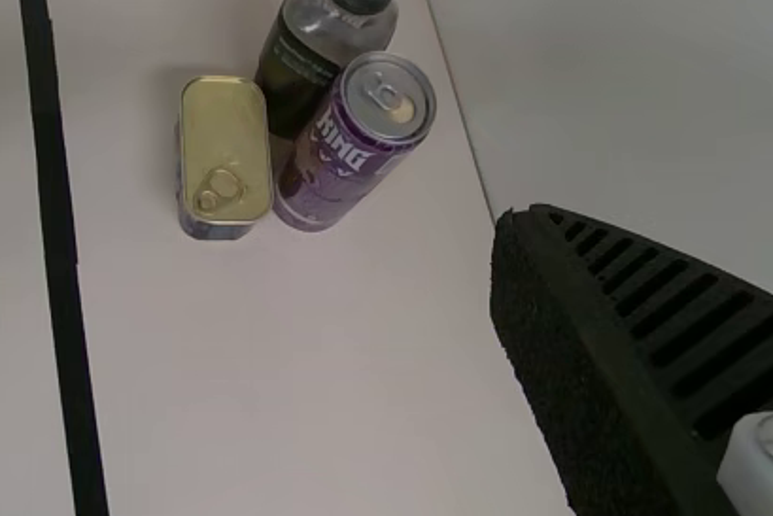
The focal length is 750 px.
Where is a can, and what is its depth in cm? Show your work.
Pixel: (312, 189)
Edges: (318, 111), (383, 176)
Span in pixels = sqrt((383 - 318)^2 + (176 - 111)^2) = 92 px
Physical span ≈ 5.2 cm
Distance = focal length * physical span / span in pixels = 750 * 5.2 / 92 = 42.4 cm
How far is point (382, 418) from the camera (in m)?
0.482
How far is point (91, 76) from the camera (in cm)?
51.5
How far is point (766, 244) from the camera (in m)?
0.359
